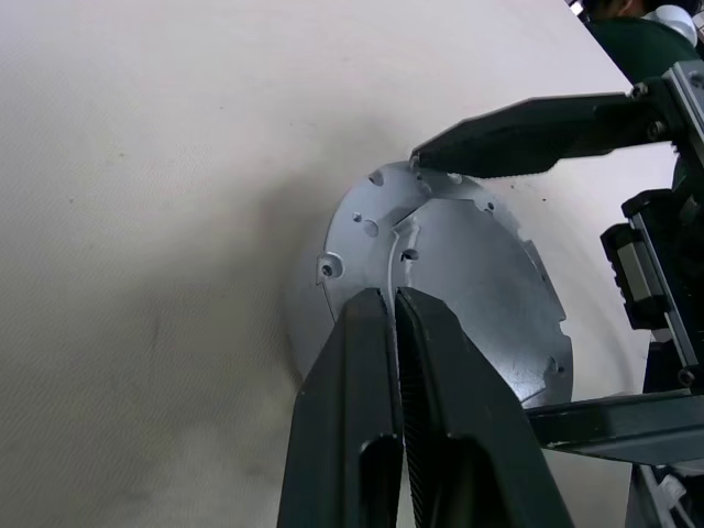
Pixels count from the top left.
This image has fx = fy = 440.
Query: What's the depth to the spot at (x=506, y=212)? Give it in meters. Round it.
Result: 0.15 meters
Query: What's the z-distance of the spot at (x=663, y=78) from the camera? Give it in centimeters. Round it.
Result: 14 centimeters
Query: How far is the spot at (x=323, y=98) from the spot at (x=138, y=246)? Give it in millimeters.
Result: 101 millimeters
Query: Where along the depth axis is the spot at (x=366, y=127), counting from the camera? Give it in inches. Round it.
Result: 7 inches
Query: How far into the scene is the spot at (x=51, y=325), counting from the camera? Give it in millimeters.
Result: 95 millimeters
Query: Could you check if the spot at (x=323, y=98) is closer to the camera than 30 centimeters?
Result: yes
